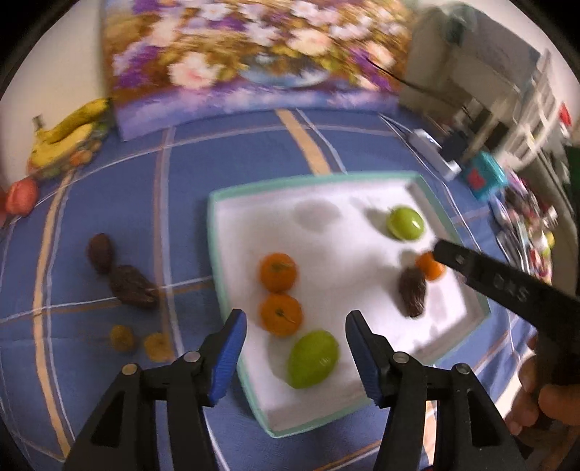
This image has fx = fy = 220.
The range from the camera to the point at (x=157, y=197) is 23.0 cm.
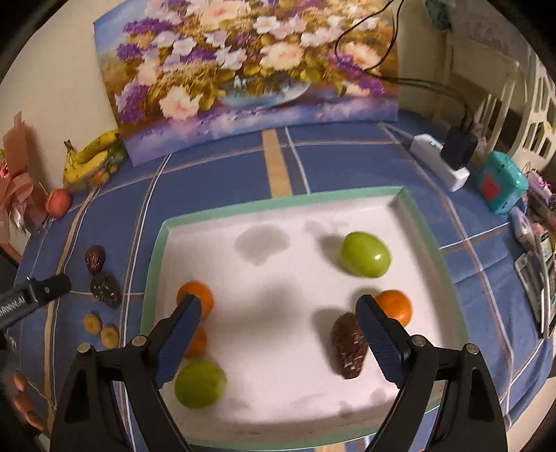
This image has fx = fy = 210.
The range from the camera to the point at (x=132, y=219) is 27.5 cm.
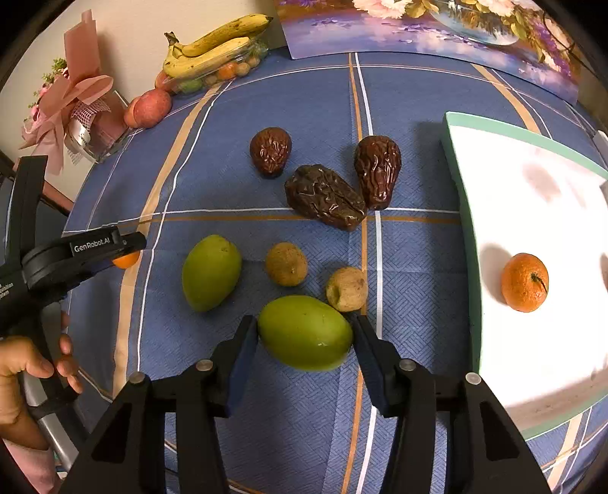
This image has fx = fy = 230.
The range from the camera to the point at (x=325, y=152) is 17.7 cm.
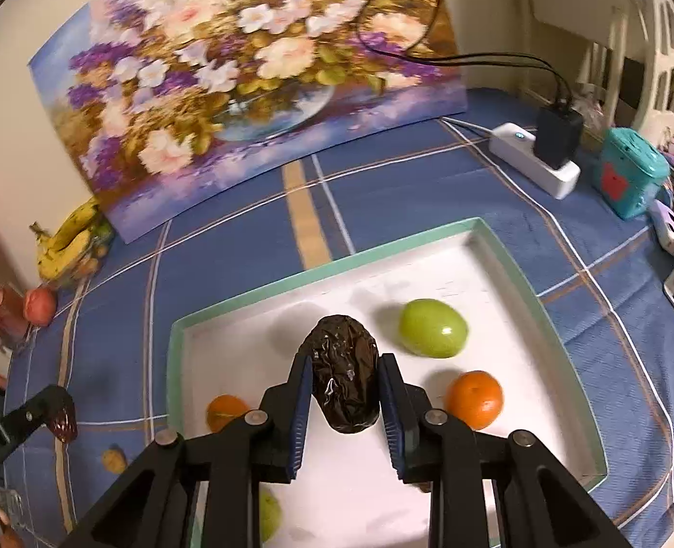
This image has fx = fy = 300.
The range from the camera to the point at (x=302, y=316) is 24.6 cm.
